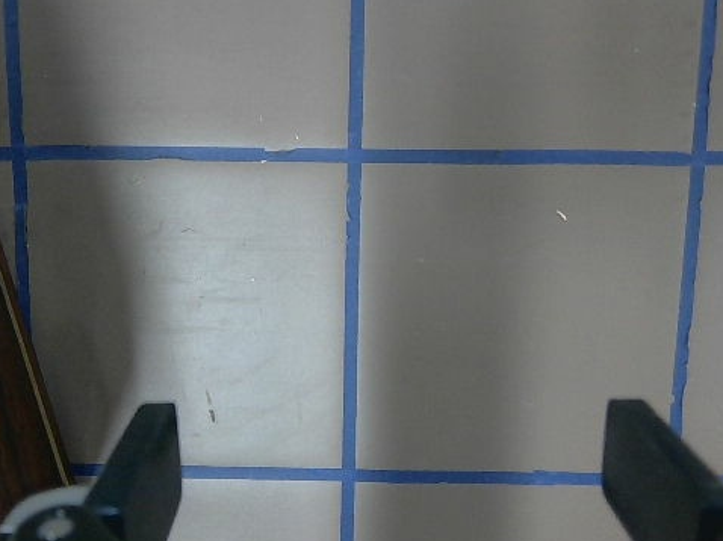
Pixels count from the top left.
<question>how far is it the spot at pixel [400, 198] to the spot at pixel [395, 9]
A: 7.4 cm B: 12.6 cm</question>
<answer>B</answer>
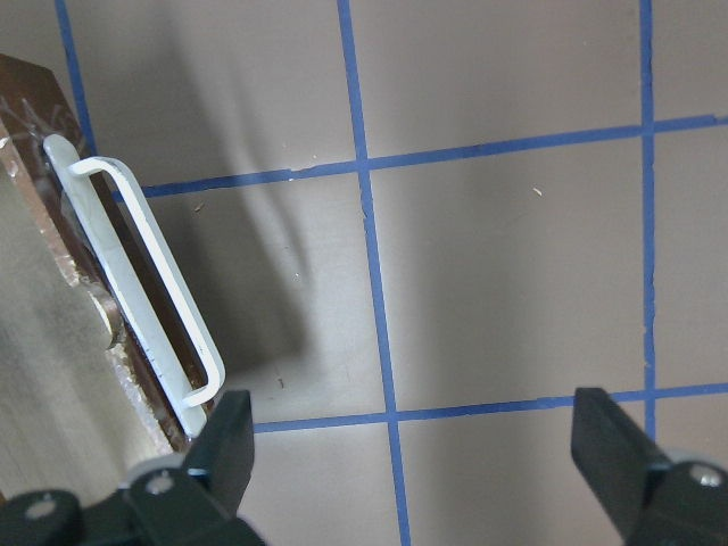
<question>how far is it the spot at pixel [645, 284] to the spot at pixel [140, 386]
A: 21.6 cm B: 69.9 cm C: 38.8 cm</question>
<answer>C</answer>
